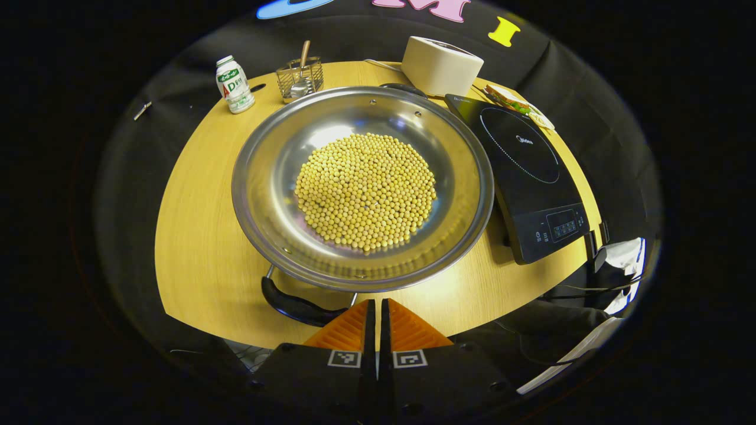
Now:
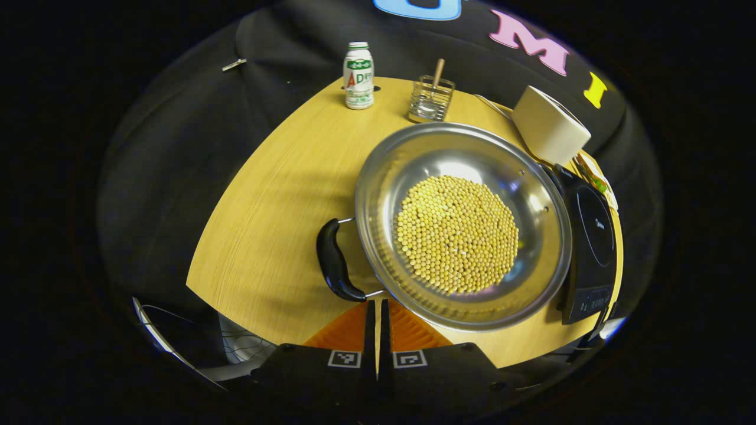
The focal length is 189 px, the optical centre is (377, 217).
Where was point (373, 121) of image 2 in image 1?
[254, 117]
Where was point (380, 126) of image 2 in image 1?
[258, 120]
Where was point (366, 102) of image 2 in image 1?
[246, 103]
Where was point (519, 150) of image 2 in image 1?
[384, 92]
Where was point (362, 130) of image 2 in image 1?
[243, 129]
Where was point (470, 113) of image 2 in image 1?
[354, 77]
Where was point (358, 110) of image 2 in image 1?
[241, 113]
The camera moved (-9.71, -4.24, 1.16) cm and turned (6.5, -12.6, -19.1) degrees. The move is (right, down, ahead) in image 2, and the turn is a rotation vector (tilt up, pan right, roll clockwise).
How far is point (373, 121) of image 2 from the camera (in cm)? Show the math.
Match in image 1: (254, 117)
Lens distortion: too large to triangulate
Depth by eye ≈ 33.3 cm
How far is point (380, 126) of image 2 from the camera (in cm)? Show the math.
Match in image 1: (258, 120)
Lens distortion: too large to triangulate
Depth by eye ≈ 32.5 cm
